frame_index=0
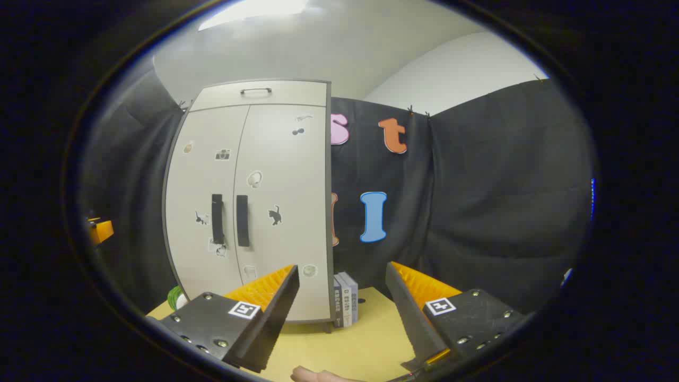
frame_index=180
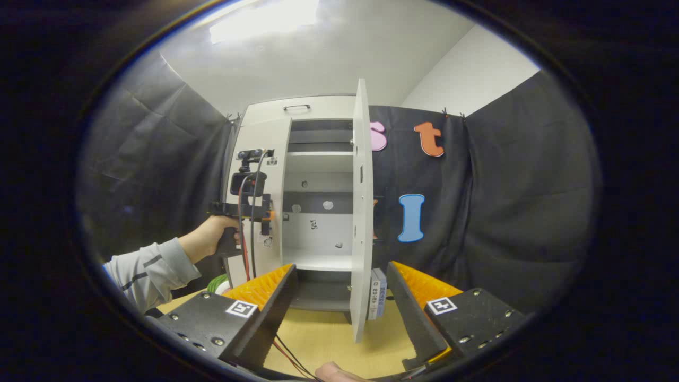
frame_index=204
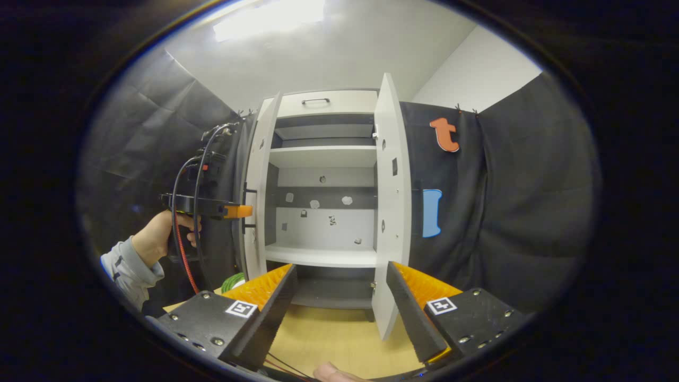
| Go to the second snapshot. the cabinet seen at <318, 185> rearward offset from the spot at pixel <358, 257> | 494 millimeters. |
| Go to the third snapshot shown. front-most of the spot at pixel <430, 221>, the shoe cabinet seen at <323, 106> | The shoe cabinet seen at <323, 106>. |
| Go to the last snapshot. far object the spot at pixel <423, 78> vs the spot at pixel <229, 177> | The spot at pixel <423, 78>. |
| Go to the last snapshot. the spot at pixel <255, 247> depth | 387 millimeters. |
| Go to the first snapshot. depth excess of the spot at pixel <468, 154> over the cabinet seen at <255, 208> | 343 millimeters. |
